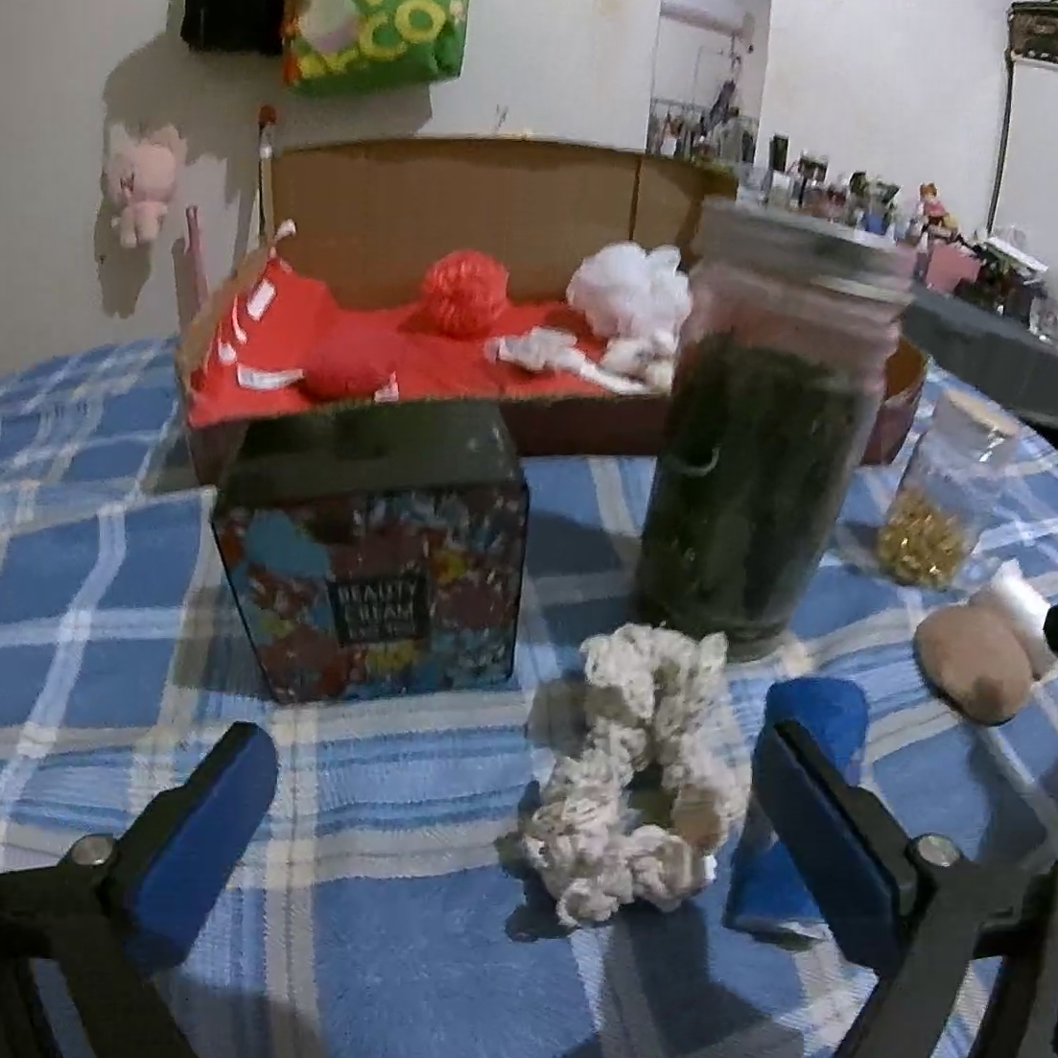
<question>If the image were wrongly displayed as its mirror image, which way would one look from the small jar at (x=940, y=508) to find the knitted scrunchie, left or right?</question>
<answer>Right</answer>
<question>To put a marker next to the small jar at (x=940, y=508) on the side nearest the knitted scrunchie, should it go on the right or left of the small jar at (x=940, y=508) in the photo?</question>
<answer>Left</answer>
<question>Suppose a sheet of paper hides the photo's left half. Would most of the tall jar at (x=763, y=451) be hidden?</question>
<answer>No</answer>
